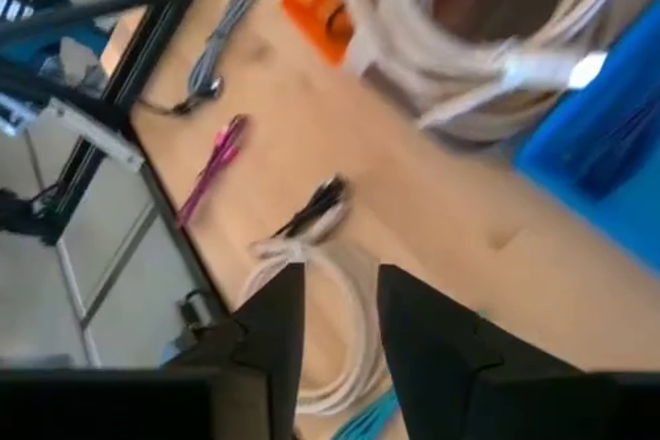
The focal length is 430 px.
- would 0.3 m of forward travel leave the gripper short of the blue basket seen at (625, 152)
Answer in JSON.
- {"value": false}
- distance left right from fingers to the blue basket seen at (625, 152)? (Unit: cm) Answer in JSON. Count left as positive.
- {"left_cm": -18.3}
